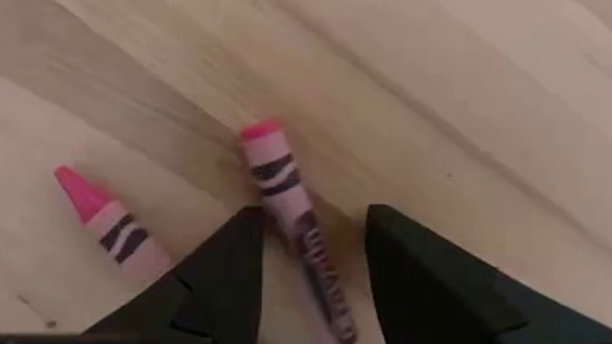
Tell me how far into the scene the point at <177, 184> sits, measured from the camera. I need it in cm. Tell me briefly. Maybe 10.7 cm.
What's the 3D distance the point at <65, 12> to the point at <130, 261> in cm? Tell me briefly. The distance is about 5.3 cm.
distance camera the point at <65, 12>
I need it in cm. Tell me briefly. About 10.1 cm from the camera.
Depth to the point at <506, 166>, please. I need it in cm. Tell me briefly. That's 10.9 cm.
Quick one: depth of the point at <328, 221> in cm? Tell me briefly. Depth: 11.0 cm.
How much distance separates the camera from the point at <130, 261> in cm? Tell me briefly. It's roughly 10.9 cm from the lens.
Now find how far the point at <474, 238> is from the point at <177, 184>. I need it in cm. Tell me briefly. The distance is about 6.3 cm.
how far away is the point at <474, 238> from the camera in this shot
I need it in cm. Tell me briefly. Estimated at 11.1 cm.
